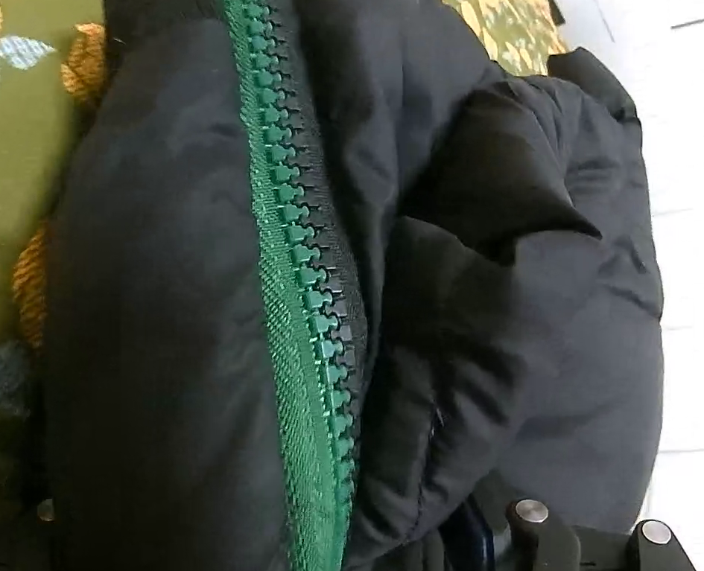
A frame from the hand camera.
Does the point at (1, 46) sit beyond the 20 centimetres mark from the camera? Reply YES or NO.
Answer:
NO
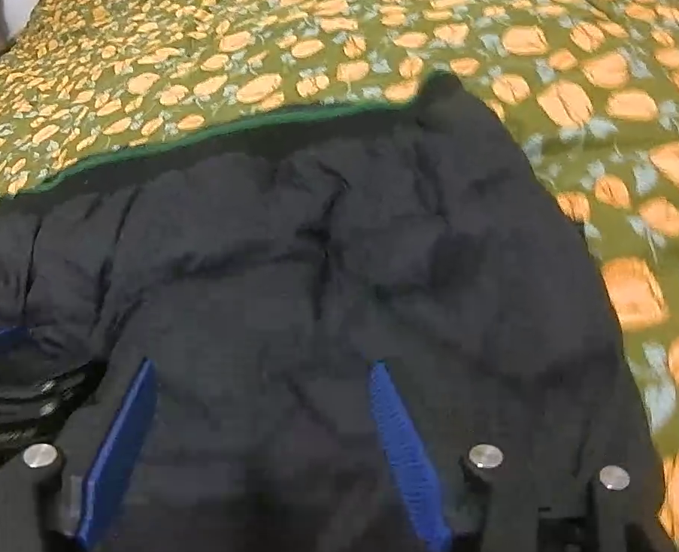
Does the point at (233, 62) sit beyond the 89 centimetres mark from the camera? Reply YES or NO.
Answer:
NO
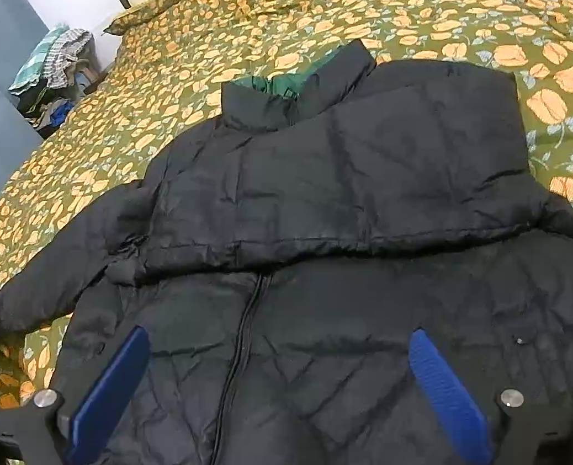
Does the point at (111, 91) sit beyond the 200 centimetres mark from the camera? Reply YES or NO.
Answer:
NO
